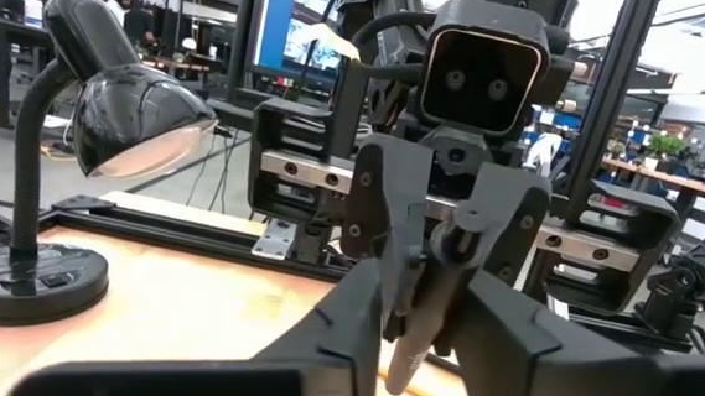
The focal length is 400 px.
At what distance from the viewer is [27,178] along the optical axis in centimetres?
43.2

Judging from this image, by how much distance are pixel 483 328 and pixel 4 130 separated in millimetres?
4975

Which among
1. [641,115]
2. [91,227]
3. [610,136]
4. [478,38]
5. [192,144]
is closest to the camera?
[478,38]

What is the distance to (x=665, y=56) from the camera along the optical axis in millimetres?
4753

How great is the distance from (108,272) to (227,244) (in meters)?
0.171

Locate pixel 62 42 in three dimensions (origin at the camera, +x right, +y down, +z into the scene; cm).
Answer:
(-25.3, -13.6, 35.9)

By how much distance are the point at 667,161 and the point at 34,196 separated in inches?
209.02

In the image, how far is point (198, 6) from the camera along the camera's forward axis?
5.206m

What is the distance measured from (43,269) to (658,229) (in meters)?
0.538

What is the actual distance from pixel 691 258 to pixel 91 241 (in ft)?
2.929

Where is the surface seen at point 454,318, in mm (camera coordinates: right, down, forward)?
(24, 28, 92)

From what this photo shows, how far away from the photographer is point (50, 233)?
0.569 m

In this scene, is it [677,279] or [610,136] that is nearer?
[610,136]

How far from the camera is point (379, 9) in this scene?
407 millimetres

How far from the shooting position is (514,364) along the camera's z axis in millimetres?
62

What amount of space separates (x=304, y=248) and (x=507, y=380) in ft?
1.837

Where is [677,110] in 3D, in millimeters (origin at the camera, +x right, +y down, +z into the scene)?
(4027, -1085, 4744)

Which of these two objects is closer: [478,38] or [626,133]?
[478,38]

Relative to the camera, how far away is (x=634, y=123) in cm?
498.5

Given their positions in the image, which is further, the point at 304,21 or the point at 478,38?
the point at 304,21

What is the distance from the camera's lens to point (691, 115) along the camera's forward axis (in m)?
4.536

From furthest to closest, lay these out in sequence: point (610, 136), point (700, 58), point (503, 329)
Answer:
point (700, 58), point (610, 136), point (503, 329)

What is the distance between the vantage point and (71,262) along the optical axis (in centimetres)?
46.0
